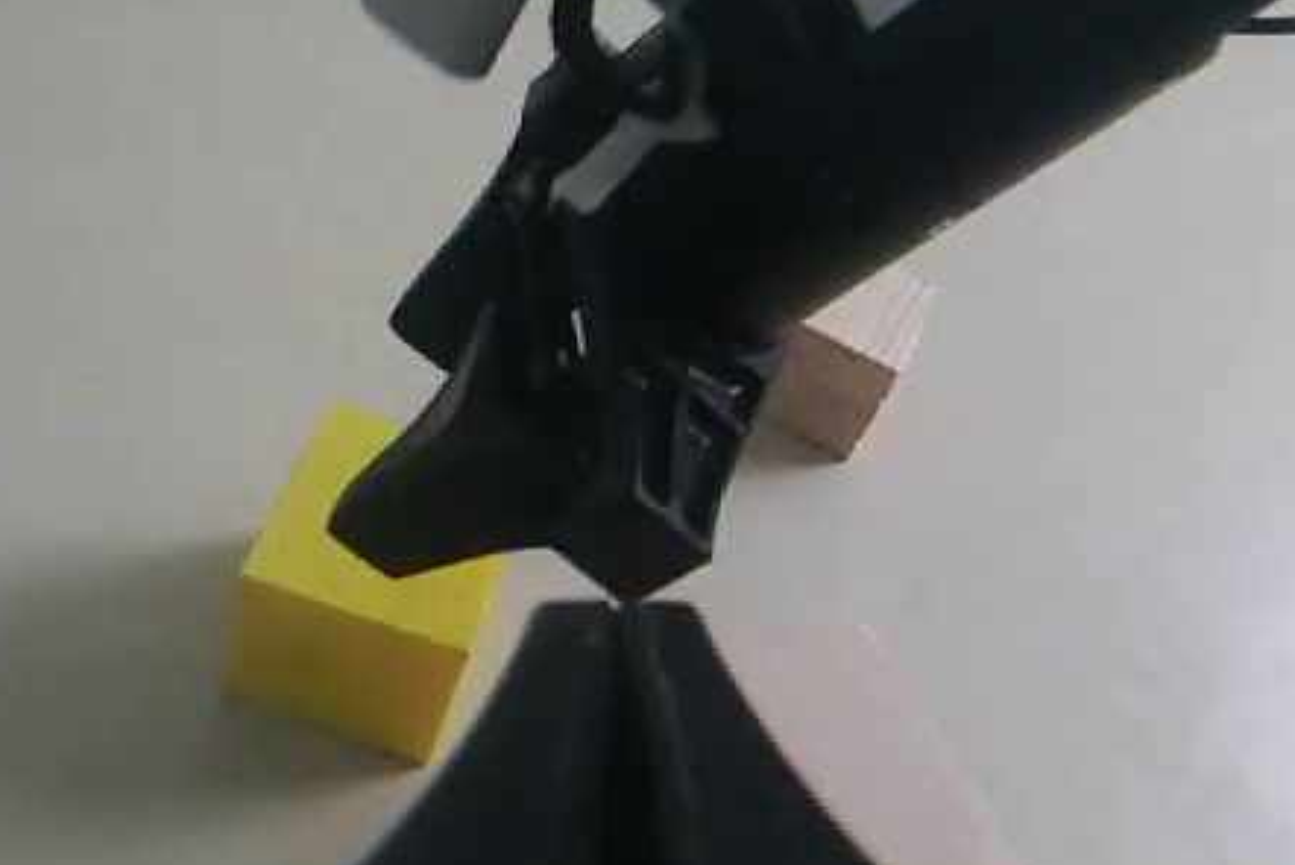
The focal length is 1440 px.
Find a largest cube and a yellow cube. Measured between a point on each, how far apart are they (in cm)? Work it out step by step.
Largest cube: at (912, 784), depth: about 33.3 cm
Yellow cube: at (358, 596), depth: about 35.4 cm
Offset in the image plane: about 13.7 cm
Depth offset = 35.4 - 33.3 = 2.1 cm
Total distance = sqrt(offset in the image plane^2 + depth offset^2) = sqrt(13.7^2 + 2.1^2) = 13.9 cm
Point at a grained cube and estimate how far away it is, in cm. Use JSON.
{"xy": [854, 359], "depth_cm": 48.0}
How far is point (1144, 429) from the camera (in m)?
0.565
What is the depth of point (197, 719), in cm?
38.9
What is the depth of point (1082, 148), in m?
0.695
